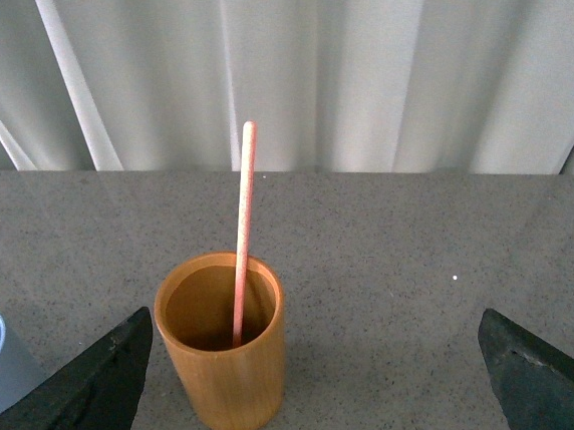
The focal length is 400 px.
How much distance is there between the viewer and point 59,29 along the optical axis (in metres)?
0.416

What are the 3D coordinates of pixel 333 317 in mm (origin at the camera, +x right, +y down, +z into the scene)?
(45, 98, 382)

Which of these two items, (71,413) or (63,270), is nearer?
(71,413)

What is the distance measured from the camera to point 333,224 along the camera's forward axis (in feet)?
1.569

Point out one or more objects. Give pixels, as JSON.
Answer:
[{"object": "holder", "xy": [221, 343]}]

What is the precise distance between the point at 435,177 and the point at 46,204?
516 mm

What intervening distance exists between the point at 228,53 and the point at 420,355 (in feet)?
1.197

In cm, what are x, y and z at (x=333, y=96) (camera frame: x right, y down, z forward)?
(5.8, -14.7, 50.2)

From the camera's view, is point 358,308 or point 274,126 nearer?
point 358,308

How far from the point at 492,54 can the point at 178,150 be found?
0.415 meters

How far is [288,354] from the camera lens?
0.354 metres

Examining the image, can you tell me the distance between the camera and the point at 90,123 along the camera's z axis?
50.8 cm

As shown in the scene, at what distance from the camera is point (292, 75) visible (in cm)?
47.3

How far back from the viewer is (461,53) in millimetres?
453

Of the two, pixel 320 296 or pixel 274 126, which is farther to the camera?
pixel 274 126

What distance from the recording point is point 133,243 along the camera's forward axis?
460mm

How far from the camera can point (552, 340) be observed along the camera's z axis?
0.366 m

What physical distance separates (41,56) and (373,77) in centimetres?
40.6
